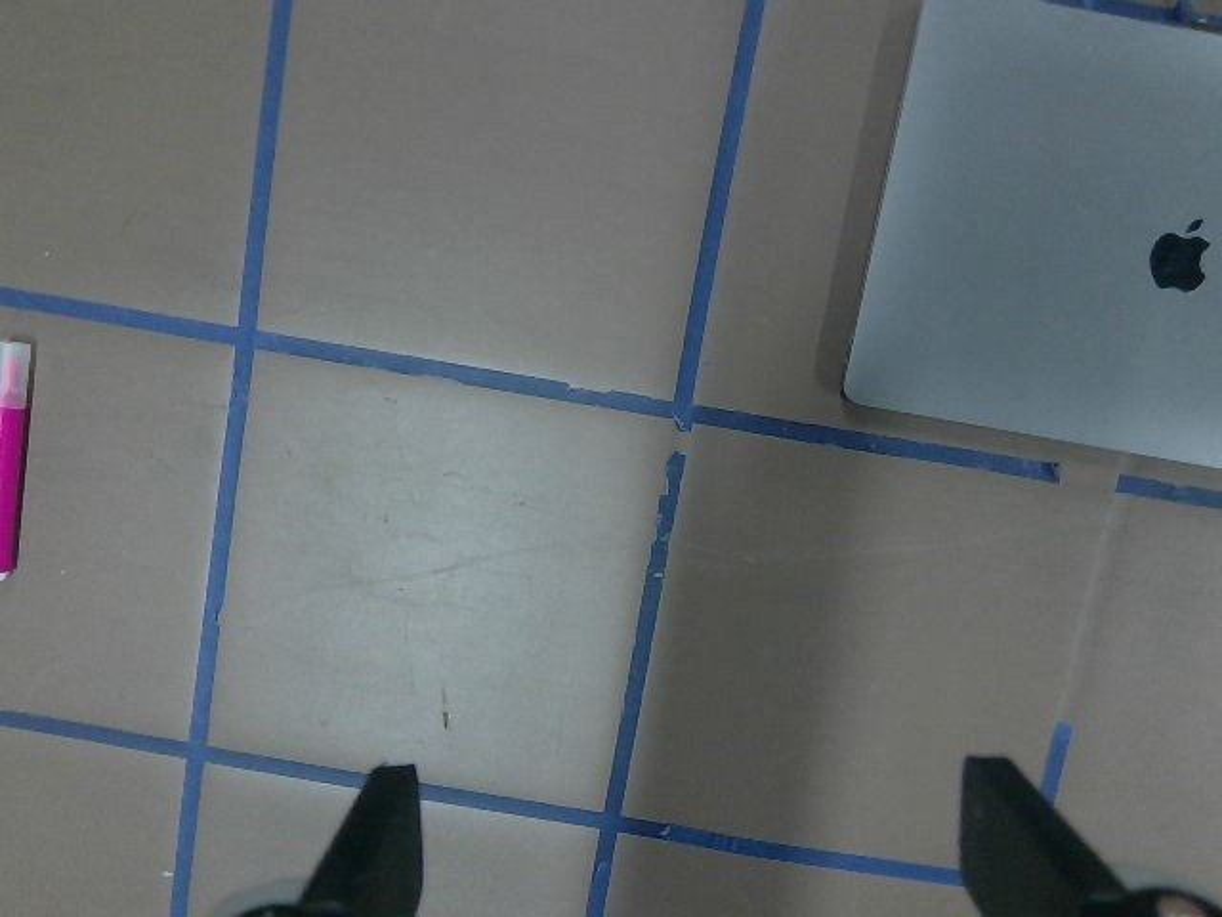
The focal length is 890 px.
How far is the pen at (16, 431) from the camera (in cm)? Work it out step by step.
True size: about 12.7 cm
Opposite edges: (16, 341), (16, 568)
Size in the image = 568 - 341 = 227 px
Distance from the camera = focal length * true size / size in the image = 890 * 12.7 / 227 = 49.8 cm
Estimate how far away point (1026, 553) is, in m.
0.484
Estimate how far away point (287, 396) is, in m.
0.483
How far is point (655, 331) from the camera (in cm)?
47.4
